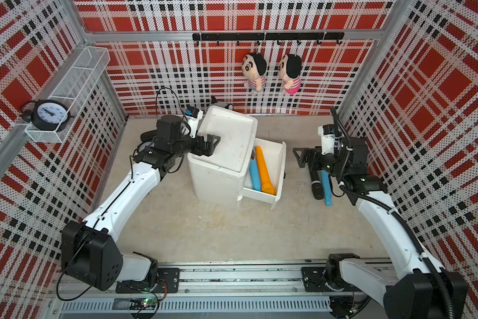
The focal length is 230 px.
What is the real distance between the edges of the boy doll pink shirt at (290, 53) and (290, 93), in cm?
16.8
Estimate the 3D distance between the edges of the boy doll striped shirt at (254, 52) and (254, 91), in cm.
16.4
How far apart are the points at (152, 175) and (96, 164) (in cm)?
63.7
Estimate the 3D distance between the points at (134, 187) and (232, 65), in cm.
75.0
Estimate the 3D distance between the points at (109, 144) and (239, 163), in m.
0.733
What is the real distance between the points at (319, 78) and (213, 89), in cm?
52.2
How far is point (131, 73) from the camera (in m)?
1.069
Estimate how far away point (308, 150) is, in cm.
70.2
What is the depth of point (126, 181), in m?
0.506
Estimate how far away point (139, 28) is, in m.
0.905
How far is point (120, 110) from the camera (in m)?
1.194
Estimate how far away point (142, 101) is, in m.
1.215
